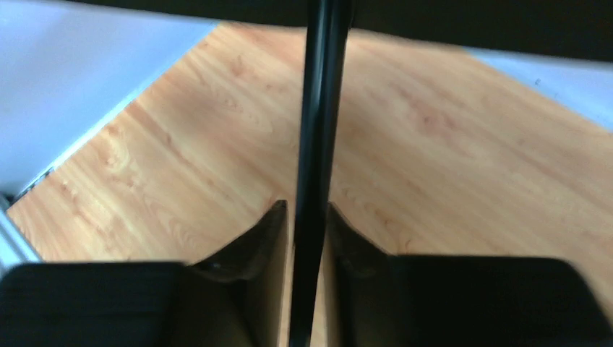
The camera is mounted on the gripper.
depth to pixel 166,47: 58 cm
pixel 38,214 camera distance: 49 cm
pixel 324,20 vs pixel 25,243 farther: pixel 25,243
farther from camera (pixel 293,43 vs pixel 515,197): pixel 293,43
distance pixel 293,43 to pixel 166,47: 24 cm
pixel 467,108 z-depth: 50 cm
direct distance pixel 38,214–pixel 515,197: 73 cm
